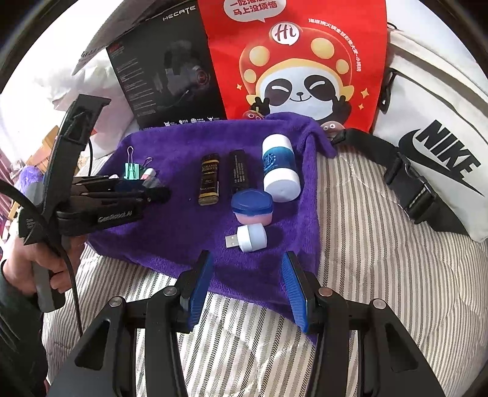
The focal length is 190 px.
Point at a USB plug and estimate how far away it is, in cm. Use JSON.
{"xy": [249, 237], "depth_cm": 15.2}
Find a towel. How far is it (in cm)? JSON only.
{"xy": [171, 232], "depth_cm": 19.1}
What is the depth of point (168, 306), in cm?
6.5
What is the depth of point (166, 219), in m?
0.202
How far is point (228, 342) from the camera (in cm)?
12.5
